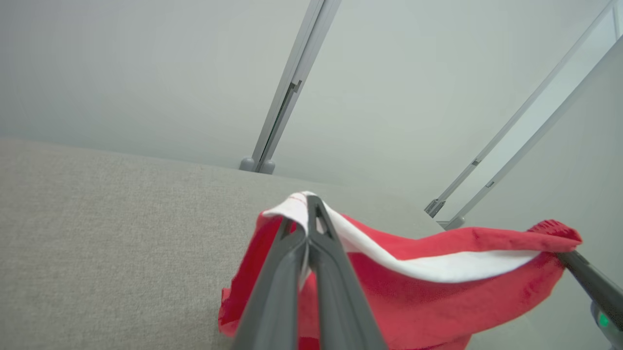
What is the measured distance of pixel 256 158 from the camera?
0.731 meters

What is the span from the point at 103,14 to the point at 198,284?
51.0 centimetres

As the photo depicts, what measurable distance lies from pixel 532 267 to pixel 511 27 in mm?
914

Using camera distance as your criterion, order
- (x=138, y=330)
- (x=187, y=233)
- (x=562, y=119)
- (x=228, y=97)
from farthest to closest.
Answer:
(x=562, y=119) → (x=228, y=97) → (x=187, y=233) → (x=138, y=330)

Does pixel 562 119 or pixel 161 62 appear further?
pixel 562 119

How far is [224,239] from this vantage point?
0.902 ft

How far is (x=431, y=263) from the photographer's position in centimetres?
16.0

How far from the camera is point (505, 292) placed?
187 millimetres

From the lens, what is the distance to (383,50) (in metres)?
0.666

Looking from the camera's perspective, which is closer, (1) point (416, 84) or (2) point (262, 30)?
(2) point (262, 30)

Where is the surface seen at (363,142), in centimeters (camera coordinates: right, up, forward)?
(18.7, 9.4, 84.5)

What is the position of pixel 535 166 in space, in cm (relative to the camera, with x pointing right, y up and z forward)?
(88.2, 1.3, 91.2)

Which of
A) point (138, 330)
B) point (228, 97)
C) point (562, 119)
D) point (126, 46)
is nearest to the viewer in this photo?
point (138, 330)

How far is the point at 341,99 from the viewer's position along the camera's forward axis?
0.717 meters

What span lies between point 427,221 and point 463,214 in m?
0.634

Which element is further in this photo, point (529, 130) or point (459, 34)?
point (529, 130)

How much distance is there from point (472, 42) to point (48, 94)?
1101 millimetres

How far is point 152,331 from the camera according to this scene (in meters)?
0.176

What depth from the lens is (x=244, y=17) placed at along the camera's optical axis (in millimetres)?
502

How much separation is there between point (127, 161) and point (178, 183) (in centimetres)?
7.8

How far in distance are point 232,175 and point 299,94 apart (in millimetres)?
352

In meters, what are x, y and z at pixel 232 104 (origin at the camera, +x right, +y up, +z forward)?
(-0.196, 0.163, 0.605)

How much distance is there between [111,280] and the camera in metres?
0.191
